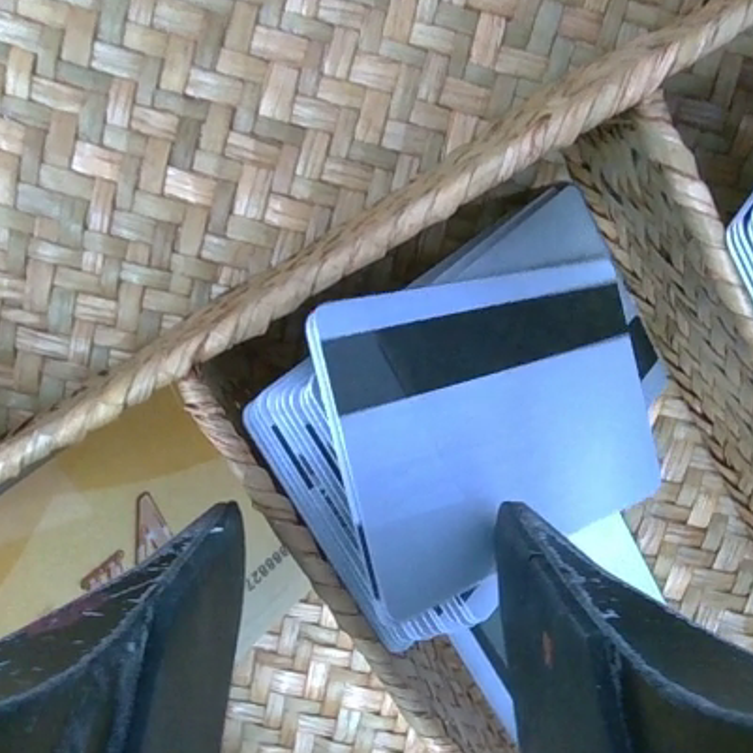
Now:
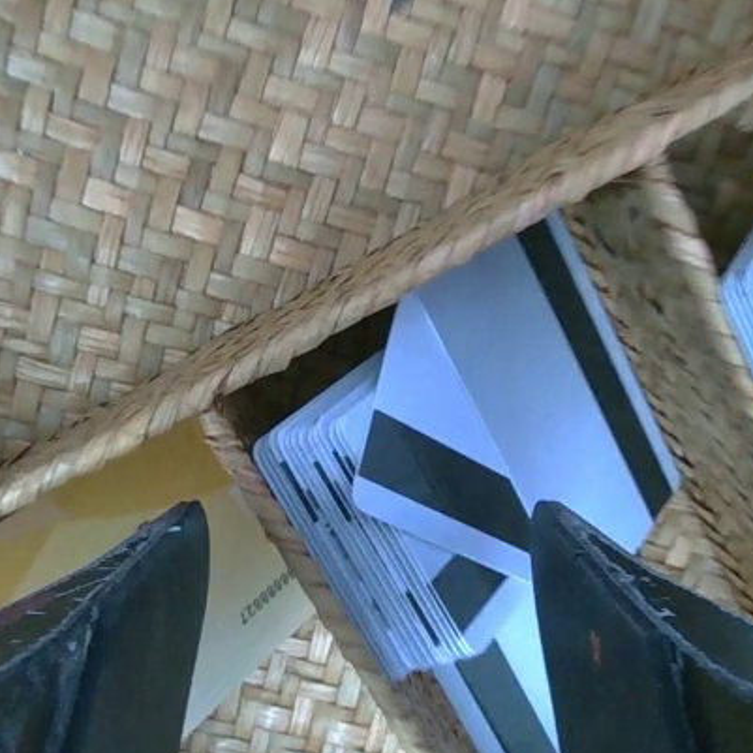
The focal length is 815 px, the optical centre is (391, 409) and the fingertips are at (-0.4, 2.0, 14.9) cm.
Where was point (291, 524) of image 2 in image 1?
[282, 491]
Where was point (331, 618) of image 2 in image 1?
[325, 587]
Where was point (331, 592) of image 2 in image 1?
[324, 561]
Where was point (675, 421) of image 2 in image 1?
[691, 376]
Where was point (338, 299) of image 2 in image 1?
[321, 258]
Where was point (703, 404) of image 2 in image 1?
[717, 358]
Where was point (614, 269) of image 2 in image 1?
[623, 216]
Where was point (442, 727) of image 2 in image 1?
[452, 692]
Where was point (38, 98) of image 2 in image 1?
[21, 61]
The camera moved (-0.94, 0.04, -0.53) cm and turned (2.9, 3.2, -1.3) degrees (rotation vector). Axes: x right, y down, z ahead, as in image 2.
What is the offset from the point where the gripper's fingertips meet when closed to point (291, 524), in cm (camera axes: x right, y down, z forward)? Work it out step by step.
Match in image 1: (282, 491)
Lens distortion: small
Without the rotation = (282, 491) rotated by (-2.9, -3.2, 1.3) degrees = (232, 531)
Disparity in x = 232 - 291 = -59 px
Pixels from centre = 232 - 391 = -159 px
Depth = (focal length × move right - pixels from centre × move ahead) / disparity = (815 × (-0.94) - (-159) × (-0.53)) / (-59) = (-766.1 - 84.27) / (-59) = -850.37 / (-59) = 14.4 cm
Right of the camera = (x - centre x) × depth / focal length = (291 - 391) × 14.4 / 815 = -1.8 cm
Down from the camera = (y - centre y) × depth / focal length = (524 - 409) × 14.4 / 815 = 2.0 cm
From the fingertips = (right, down, depth) - fingertips = (-1.8, 2.0, 14.4) - (-0.4, 2.0, 14.9) = (-1.4, 0.0, -0.5) cm
Between the fingers? yes
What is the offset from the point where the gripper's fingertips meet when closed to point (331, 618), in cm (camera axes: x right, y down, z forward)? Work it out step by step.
Match in image 1: (325, 587)
Lens distortion: small
Without the rotation = (325, 587) rotated by (-2.9, -3.2, 1.3) degrees = (273, 630)
Disparity in x = 273 - 331 = -58 px
Pixels from centre = 273 - 391 = -118 px
Depth = (focal length × move right - pixels from centre × move ahead) / disparity = (815 × (-0.94) - (-118) × (-0.53)) / (-58) = (-766.1 - 62.54) / (-58) = -828.64 / (-58) = 14.3 cm
Right of the camera = (x - centre x) × depth / focal length = (331 - 391) × 14.3 / 815 = -1.1 cm
Down from the camera = (y - centre y) × depth / focal length = (618 - 409) × 14.3 / 815 = 3.7 cm
From the fingertips = (right, down, depth) - fingertips = (-1.1, 3.7, 14.3) - (-0.4, 2.0, 14.9) = (-0.7, 1.7, -0.6) cm
Between the fingers? yes
